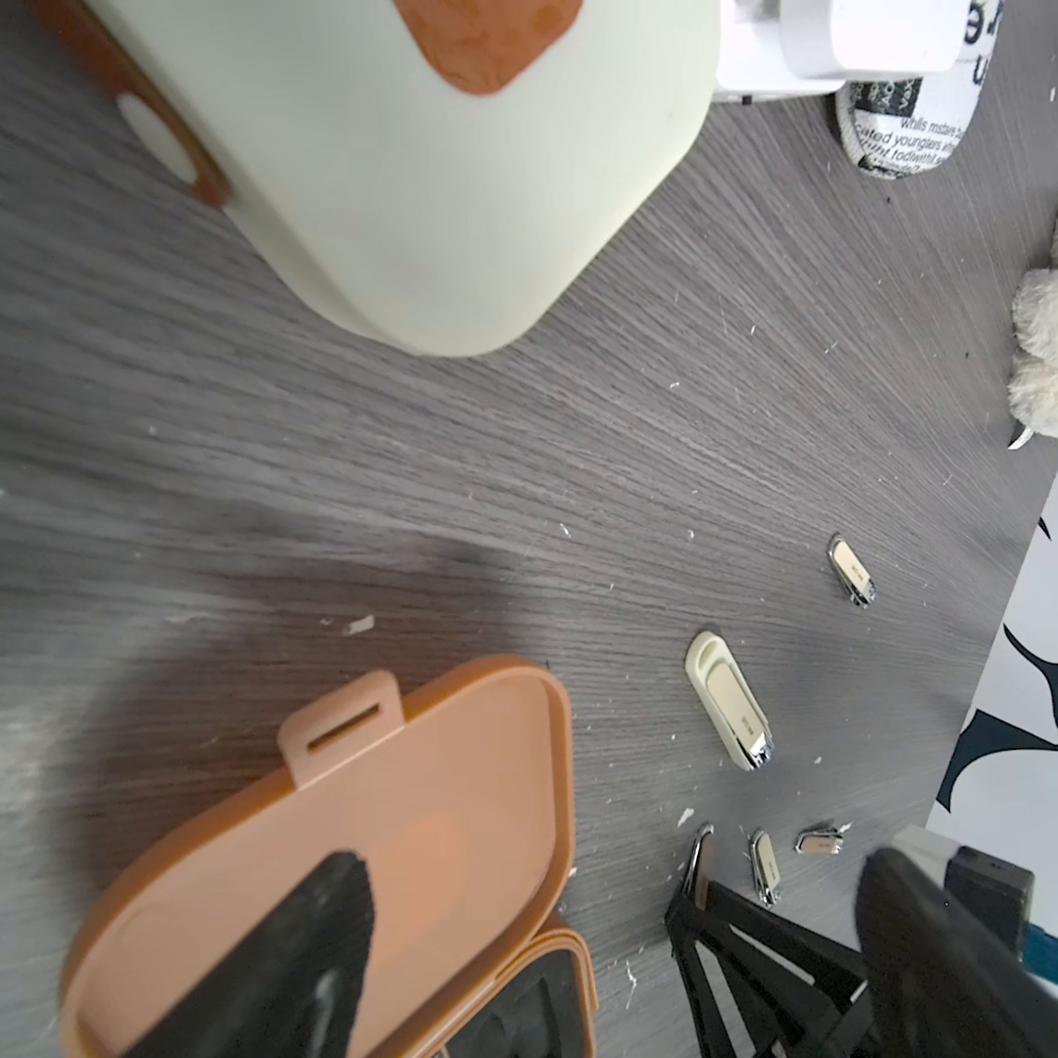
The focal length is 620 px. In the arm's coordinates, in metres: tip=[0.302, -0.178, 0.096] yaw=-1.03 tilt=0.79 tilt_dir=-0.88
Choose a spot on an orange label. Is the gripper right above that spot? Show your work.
Orange label: pixel (483, 40)
Where the gripper would land: (422, 726)
Gap right in the picture ≈ 0.020 m
Gap up in the picture ≈ 0.115 m
Picture right, in the arm's axes = (cos(yaw), sin(yaw)) = (cos(-1.03), sin(-1.03)) = (0.515, -0.857)
Picture up, in the arm's axes = (-sin(yaw), cos(yaw)) = (0.857, 0.515)
Move = gap right × picture right + gap up × picture up = 0.020 × (0.515, -0.857) + 0.115 × (0.857, 0.515) = (0.109, 0.042) m
New position = tip + move = (0.302, -0.178) + (0.109, 0.042) = (0.411, -0.136) m
Length of the move = √(0.109² + 0.042²) = 0.117 m
Lined up (within 0.02 m)? 0.117 ≥ 0.02, so no
